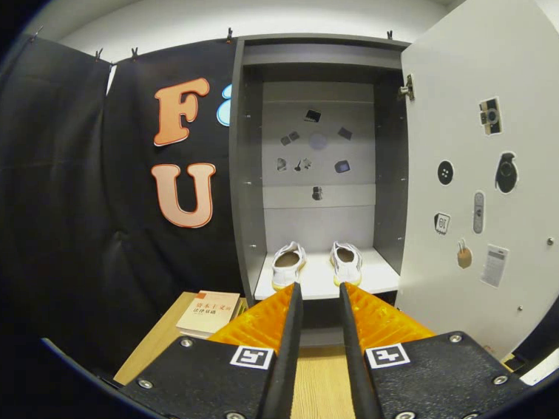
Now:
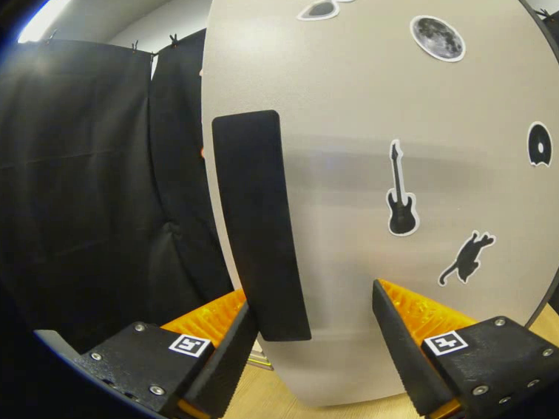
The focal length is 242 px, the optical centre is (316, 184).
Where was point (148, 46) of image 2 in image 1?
[106, 56]
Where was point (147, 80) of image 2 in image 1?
[103, 91]
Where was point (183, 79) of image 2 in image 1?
[139, 95]
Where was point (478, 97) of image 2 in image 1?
[482, 189]
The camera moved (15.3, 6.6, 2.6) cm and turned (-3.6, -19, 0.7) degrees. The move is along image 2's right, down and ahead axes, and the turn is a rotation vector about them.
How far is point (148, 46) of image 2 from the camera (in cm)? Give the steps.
Same point in image 1: (106, 56)
Lens distortion: too large to triangulate
Estimated depth ≈ 89.0 cm
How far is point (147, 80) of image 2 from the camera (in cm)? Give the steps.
Same point in image 1: (103, 91)
Lens distortion: too large to triangulate
Estimated depth ≈ 85.0 cm
